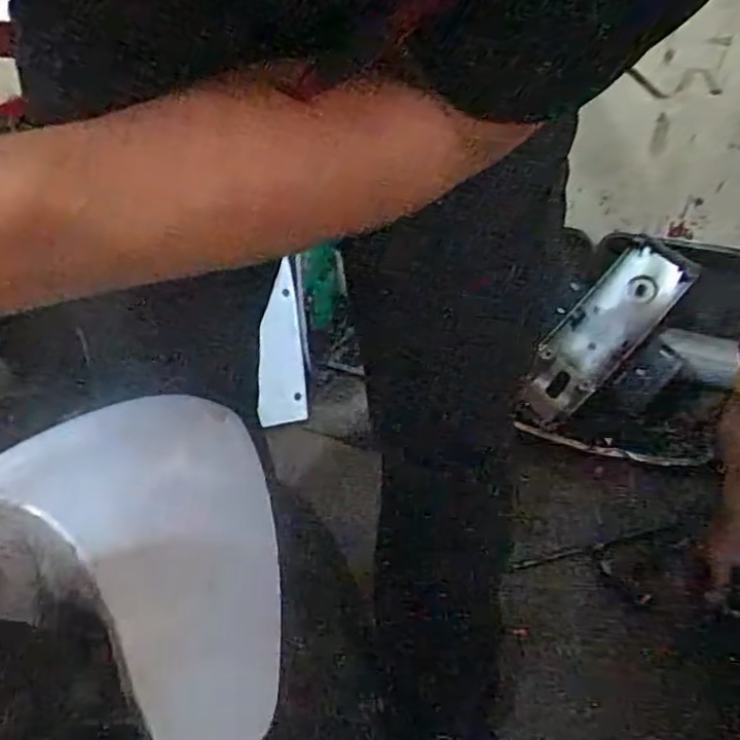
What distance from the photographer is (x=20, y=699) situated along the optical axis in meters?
0.302

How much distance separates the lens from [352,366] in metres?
1.419

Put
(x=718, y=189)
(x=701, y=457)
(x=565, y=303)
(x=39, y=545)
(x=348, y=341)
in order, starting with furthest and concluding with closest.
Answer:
(x=348, y=341) → (x=565, y=303) → (x=718, y=189) → (x=701, y=457) → (x=39, y=545)

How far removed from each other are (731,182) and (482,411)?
1.860 feet

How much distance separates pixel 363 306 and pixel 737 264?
756mm

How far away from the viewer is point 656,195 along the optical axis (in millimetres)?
1188

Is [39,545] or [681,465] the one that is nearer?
[39,545]

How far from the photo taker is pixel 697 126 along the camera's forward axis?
103.1cm

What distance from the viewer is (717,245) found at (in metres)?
1.111

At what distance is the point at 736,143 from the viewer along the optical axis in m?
1.066

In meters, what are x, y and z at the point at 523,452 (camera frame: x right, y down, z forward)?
(0.263, 0.142, 1.145)

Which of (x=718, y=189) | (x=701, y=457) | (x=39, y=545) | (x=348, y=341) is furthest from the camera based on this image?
(x=348, y=341)

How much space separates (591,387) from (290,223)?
3.370 feet

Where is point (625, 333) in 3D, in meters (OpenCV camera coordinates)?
(0.451, -0.064, 1.181)

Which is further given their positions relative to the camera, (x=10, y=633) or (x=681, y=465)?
(x=681, y=465)

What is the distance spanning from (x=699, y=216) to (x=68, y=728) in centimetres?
116.7

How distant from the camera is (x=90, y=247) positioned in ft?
0.700

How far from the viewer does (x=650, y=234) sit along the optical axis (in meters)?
1.206

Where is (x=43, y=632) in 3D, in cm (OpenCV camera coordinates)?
(-15.4, 12.4, 31.6)

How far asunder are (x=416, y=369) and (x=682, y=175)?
24.31 inches

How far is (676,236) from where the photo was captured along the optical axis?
1.173 metres

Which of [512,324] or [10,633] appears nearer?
[10,633]

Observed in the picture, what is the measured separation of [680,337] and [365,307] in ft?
2.158
